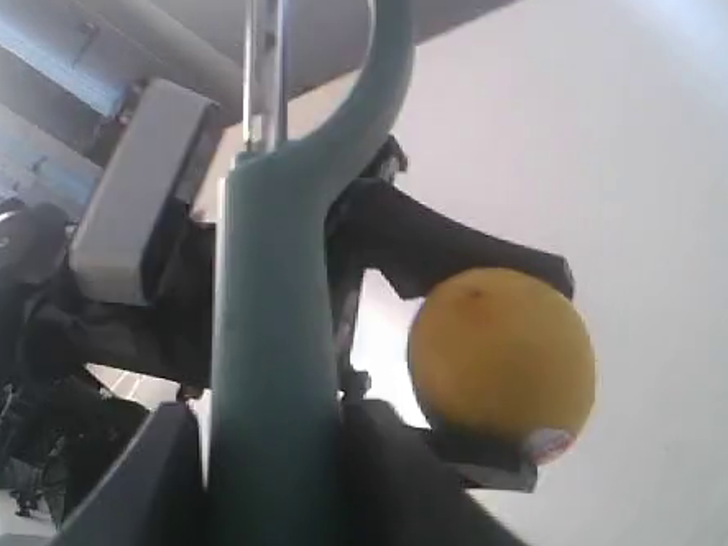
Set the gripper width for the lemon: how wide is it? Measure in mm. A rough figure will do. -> 55 millimeters
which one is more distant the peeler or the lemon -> the lemon
